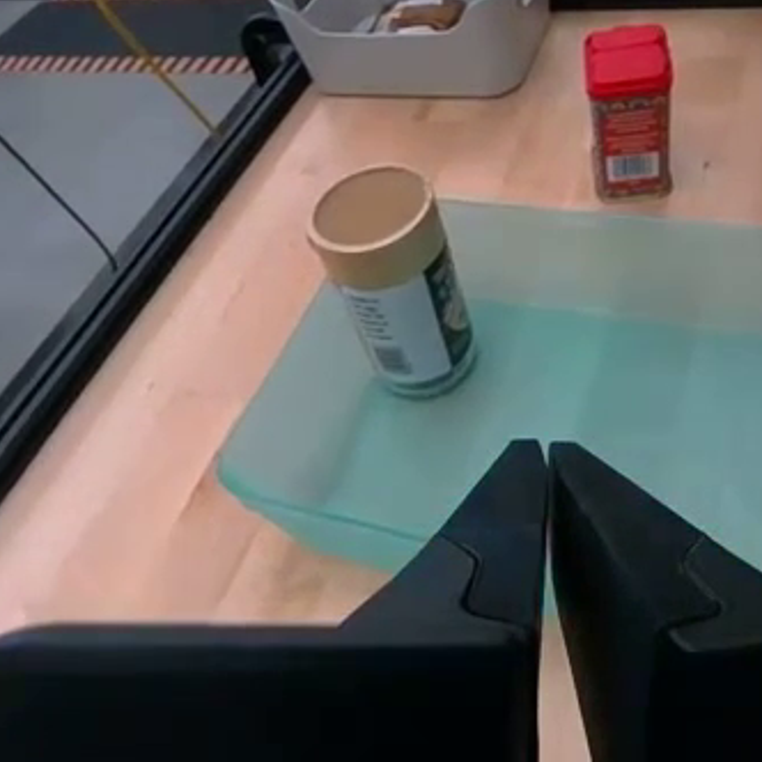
- Please tell me how long the red-capped jar is.
[A] 7.9 in
[B] 16.0 in
[C] 3.9 in
- C
- Would a 0.7 in slot accommodate the red-capped jar widthwise?
[A] Yes
[B] No
- B
- how far between the teal tray at (682, 336) and the red-capped jar at (627, 51)
[A] 11.0 in
[B] 2.4 in
[C] 6.6 in
[D] 3.9 in
- C
